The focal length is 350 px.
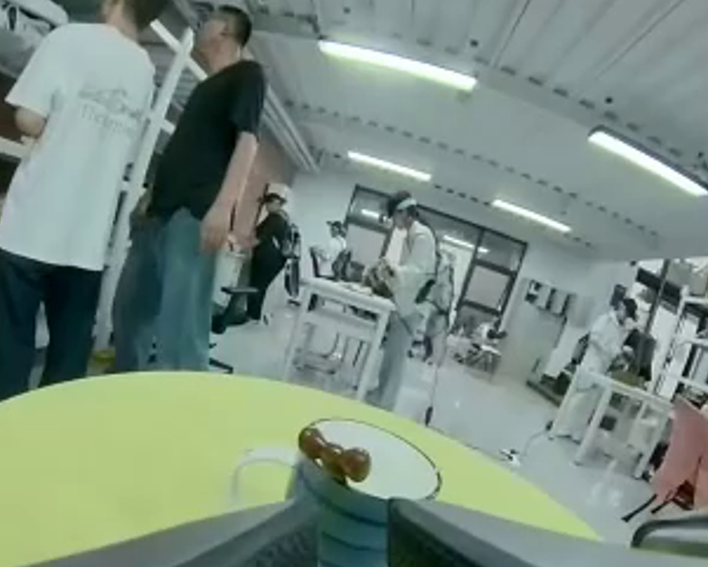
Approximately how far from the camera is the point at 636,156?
10.327 ft

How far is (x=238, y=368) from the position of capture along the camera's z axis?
3210 mm

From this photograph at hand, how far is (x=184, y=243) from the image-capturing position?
5.075 feet

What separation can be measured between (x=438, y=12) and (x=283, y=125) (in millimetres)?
3667

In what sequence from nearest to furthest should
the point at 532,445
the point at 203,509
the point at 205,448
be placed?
1. the point at 203,509
2. the point at 205,448
3. the point at 532,445

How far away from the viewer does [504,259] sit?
251.39 inches

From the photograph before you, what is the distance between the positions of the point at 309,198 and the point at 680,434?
20.307 feet

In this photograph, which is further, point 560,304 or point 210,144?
point 560,304

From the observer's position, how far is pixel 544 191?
6.082 metres

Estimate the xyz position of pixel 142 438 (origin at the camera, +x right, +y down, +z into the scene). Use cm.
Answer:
(-23.7, 16.7, 33.9)

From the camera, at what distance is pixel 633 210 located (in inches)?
212.59

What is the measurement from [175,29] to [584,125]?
14.772 feet

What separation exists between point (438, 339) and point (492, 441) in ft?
4.390

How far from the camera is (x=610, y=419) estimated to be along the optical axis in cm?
466.7

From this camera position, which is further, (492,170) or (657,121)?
(492,170)

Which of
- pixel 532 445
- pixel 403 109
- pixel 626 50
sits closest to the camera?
pixel 626 50

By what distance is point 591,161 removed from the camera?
181.81 inches

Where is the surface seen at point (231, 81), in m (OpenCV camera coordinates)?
(-0.576, -0.974, 1.572)

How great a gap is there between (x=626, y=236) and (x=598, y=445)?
4.208 meters

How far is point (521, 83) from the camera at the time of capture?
3.530 meters

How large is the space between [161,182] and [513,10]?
3.189m

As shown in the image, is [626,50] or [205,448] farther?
[626,50]

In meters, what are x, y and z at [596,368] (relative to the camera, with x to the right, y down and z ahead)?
(3.162, 1.035, 4.009)
